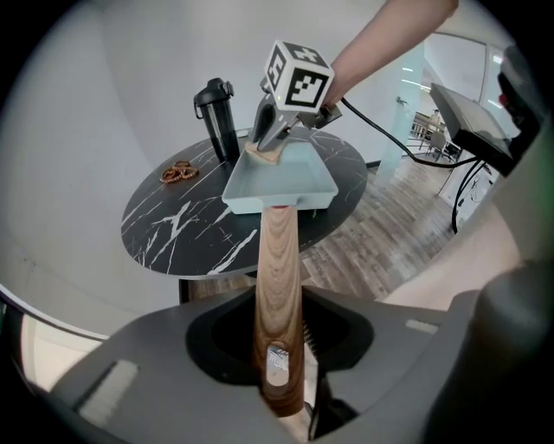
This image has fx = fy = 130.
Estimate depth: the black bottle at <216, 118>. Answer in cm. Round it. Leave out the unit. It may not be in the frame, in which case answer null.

26

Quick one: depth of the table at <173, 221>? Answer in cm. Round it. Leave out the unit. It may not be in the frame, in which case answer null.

21

